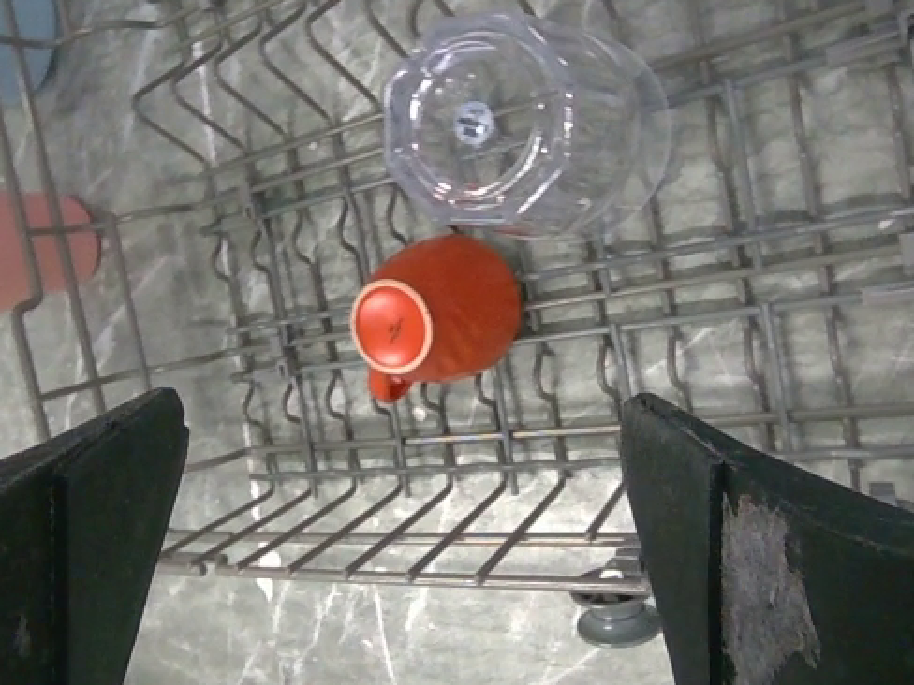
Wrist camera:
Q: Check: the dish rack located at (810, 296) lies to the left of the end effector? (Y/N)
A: N.
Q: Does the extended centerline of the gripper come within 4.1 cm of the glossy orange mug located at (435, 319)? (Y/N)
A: N.
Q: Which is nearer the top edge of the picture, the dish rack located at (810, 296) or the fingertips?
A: The dish rack located at (810, 296).
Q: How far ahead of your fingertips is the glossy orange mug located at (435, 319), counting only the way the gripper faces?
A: 9.8 cm.
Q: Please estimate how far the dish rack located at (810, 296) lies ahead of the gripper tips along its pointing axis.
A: 10.0 cm.
